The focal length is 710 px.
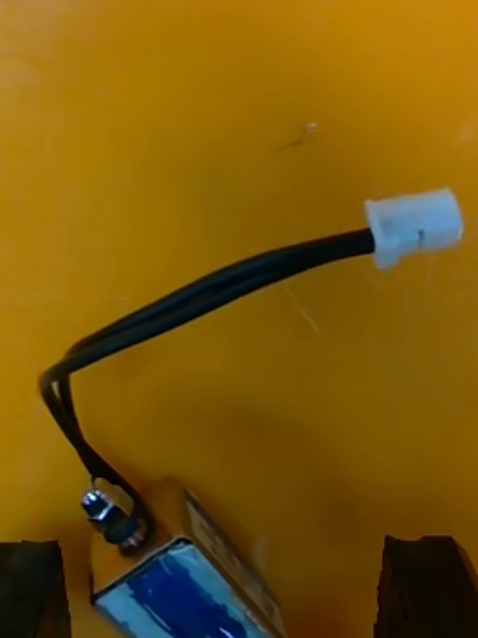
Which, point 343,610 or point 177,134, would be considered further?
point 343,610

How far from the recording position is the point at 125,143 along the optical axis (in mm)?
93

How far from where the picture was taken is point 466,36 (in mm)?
93

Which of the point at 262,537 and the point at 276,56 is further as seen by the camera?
the point at 262,537

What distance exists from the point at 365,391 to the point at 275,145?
1.60 inches

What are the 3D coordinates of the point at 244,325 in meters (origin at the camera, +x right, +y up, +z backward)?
(0.001, -0.001, -0.104)

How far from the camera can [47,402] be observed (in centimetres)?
10.5

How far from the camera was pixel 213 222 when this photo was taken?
9.8 centimetres

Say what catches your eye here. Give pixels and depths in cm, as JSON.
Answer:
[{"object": "black lead", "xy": [211, 300], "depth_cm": 10.2}, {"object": "white plug", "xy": [412, 226], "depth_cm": 10.2}]

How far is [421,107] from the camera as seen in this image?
3.77 inches

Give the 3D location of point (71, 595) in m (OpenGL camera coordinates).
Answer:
(-0.027, -0.043, -0.117)

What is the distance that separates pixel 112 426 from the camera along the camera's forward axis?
108mm

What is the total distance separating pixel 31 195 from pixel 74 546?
5.6 cm

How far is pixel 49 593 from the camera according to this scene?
0.097m

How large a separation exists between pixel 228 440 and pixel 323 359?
0.019 m

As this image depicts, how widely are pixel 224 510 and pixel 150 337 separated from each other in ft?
0.103

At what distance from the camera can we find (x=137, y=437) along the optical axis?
109 millimetres
